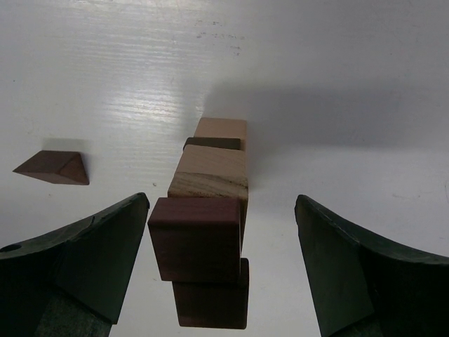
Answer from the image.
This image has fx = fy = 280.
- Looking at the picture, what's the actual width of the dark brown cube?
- 0.030 m
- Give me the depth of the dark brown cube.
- 0.091 m
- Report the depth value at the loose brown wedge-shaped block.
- 0.178 m
